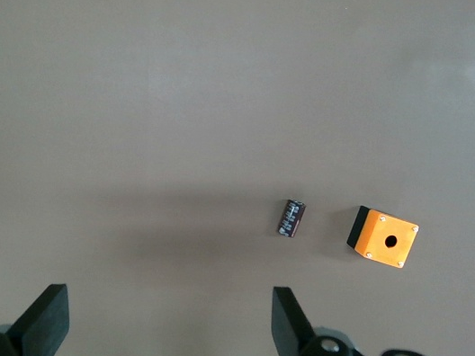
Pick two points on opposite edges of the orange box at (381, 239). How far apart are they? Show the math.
Physical size ≈ 8.0 cm
Edges: (374, 260), (390, 215)
Apparent size = sqrt((390 - 374)^2 + (260 - 215)^2) = 48 px
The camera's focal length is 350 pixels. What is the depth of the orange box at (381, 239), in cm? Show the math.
Distance = focal length * physical size / apparent size = 350 * 8.0 / 48 = 58.3 cm
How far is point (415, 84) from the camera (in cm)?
60.0
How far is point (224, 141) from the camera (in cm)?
60.4
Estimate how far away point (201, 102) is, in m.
0.594
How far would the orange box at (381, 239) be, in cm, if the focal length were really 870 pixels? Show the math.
Distance = focal length * physical size / apparent size = 870 * 8.0 / 48 = 145.0 cm
